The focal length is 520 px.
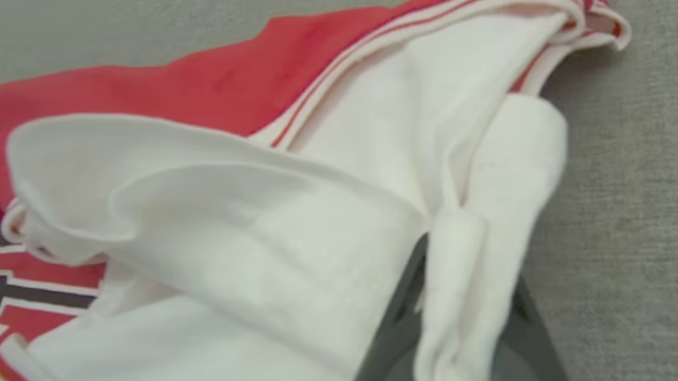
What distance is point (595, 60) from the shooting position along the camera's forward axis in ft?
0.461

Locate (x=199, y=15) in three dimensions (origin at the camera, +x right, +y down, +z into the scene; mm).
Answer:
(-65, -83, 266)

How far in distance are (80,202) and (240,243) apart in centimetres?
4.0

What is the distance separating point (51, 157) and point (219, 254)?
0.047 m

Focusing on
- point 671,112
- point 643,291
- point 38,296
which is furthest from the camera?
point 38,296

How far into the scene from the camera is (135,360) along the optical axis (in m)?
0.131

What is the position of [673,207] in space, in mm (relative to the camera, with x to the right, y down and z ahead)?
(74, 4, 105)

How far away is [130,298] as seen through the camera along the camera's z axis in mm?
143

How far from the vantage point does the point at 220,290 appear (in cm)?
12.4

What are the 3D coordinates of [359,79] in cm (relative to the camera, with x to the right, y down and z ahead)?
(0.6, -2.9, 13.7)

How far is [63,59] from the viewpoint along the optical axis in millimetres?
299

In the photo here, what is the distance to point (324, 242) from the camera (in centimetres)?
11.8

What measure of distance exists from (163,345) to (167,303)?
10 millimetres

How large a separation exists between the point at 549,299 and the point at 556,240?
0.58 inches

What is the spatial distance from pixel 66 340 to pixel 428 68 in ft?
0.364

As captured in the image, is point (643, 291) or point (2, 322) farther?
point (2, 322)

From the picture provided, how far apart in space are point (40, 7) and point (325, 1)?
25.8cm

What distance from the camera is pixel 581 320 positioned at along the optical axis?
0.101 metres

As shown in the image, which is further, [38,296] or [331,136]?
[38,296]

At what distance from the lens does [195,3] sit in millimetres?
280

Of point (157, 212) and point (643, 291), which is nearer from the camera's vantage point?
point (643, 291)

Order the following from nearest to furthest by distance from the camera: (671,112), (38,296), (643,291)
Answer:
1. (643,291)
2. (671,112)
3. (38,296)

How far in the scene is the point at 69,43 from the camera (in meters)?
0.313
